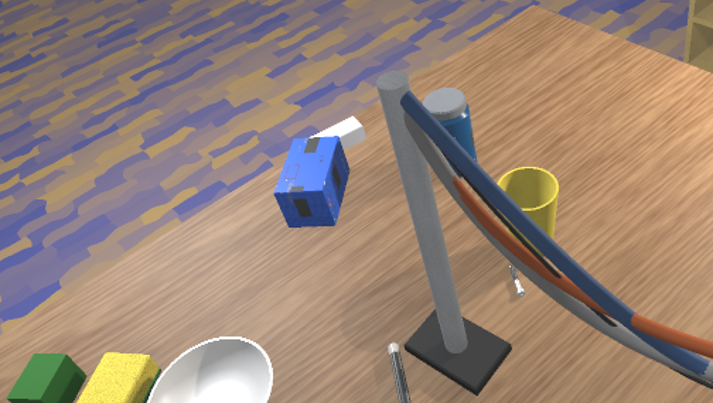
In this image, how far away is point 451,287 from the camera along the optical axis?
0.669m

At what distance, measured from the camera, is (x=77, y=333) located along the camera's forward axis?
3.038 ft

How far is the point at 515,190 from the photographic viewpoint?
0.813 meters

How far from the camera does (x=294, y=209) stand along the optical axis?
93.8 cm

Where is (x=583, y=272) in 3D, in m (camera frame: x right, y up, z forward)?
(0.172, -0.054, 0.496)

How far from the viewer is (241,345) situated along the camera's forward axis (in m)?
0.808

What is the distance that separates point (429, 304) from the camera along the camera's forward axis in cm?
81.5

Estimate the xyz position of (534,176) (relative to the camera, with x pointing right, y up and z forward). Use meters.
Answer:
(0.217, 0.031, 0.798)

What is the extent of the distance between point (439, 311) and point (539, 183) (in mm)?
221

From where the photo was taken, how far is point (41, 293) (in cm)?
228.6

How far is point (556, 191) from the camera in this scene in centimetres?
75.6

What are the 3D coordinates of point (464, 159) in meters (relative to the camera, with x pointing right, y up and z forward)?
(0.083, 0.032, 0.502)

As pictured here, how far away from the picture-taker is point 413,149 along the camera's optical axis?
0.538m
